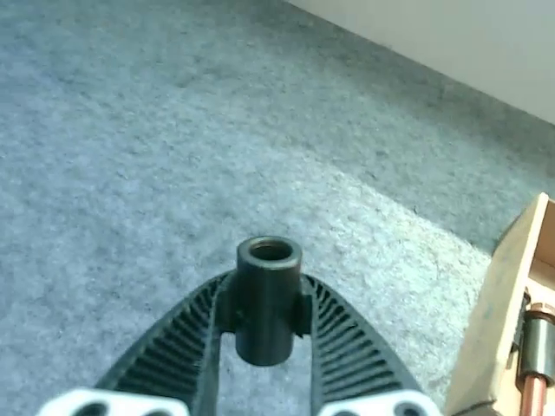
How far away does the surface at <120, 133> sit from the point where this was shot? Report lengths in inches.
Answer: Approximately 12.2 inches
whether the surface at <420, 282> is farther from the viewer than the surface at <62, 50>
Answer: No
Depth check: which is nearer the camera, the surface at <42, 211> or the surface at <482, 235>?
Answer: The surface at <42, 211>
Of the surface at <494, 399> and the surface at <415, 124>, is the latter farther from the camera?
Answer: Yes
